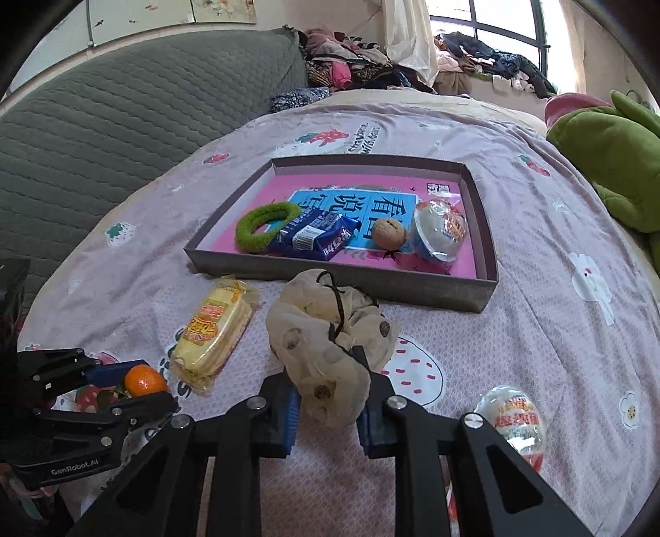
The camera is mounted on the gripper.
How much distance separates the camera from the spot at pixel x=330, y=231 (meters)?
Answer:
That's 0.226 meters.
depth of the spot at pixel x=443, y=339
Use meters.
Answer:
I'd estimate 0.165 meters.
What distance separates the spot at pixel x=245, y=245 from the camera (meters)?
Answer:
Approximately 0.257 meters.
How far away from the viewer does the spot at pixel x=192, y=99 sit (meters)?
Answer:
Around 0.648 meters.
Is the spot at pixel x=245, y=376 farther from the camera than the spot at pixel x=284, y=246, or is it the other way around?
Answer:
My answer is the spot at pixel x=284, y=246.
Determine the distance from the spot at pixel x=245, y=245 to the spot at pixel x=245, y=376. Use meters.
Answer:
Somewhere around 0.144 meters.
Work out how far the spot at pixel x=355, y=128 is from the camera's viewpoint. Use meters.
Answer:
Its depth is about 0.508 meters.
